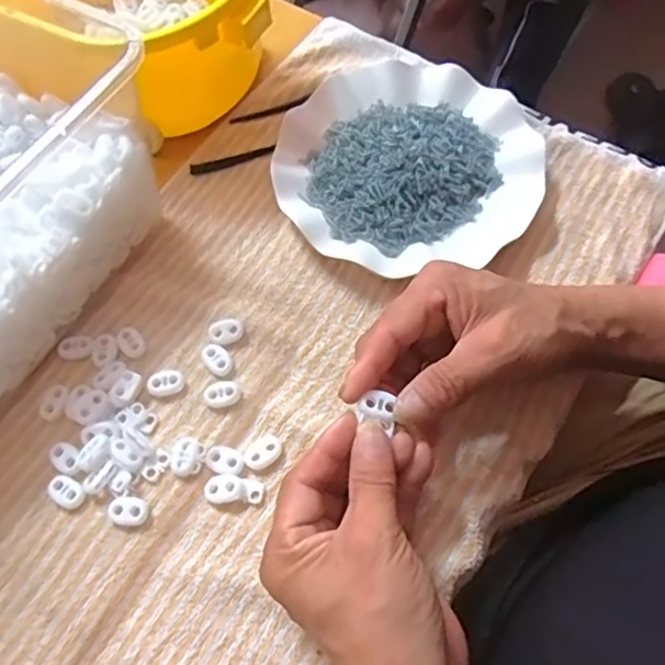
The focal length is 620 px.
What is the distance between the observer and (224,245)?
0.430 m

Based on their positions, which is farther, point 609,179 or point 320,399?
point 609,179

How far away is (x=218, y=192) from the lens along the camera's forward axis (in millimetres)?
452

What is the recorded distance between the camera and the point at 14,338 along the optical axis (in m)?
0.353

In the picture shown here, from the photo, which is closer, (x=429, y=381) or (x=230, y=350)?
(x=429, y=381)

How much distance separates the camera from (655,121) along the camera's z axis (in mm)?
1107

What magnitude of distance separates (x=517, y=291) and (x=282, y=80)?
28.4 centimetres

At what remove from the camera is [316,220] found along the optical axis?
0.418 m

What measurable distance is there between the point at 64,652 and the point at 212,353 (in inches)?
6.99

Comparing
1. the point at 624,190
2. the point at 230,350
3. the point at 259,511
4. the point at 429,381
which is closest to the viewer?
the point at 429,381

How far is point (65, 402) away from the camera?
14.89 inches

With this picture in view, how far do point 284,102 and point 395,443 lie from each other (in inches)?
11.86

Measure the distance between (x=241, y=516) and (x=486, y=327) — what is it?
17.0 cm

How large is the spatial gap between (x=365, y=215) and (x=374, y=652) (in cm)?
26.2

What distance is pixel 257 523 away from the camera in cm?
34.7

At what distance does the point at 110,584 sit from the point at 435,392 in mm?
204

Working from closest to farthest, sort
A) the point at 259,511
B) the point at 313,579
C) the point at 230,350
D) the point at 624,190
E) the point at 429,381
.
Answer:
the point at 313,579
the point at 429,381
the point at 259,511
the point at 230,350
the point at 624,190

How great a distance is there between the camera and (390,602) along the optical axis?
258 mm

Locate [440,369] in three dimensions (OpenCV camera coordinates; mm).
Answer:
(54, 19, 313)

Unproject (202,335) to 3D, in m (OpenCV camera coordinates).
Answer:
(-0.083, 0.002, 0.398)

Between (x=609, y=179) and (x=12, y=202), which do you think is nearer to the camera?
(x=12, y=202)

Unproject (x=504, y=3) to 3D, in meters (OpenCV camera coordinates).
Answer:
(0.329, -0.629, 1.189)

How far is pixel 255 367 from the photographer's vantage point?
1.280 ft
